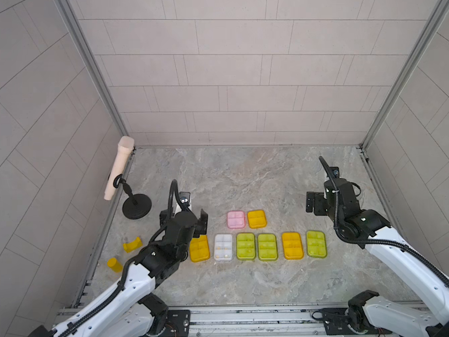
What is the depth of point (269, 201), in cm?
103.1
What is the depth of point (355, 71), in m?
0.97
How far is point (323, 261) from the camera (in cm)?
86.8
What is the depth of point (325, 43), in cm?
89.3
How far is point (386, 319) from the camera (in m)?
0.57
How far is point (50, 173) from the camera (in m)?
0.74
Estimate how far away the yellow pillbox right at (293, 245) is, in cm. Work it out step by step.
Opposite edges: (293, 231), (293, 259)
Real span ≈ 10.2 cm
Apparent span = 259 − 231 = 28 px
Focal length ≈ 250 px
Depth = focal length × real span ÷ apparent span = 250 × 10.2 ÷ 28 = 91.1 cm
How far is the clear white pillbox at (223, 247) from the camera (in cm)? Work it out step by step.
Opposite edges: (223, 233), (223, 261)
Real span ≈ 10.0 cm
Apparent span = 261 − 233 = 28 px
Depth = focal length × real span ÷ apparent span = 250 × 10.0 ÷ 28 = 89.3 cm
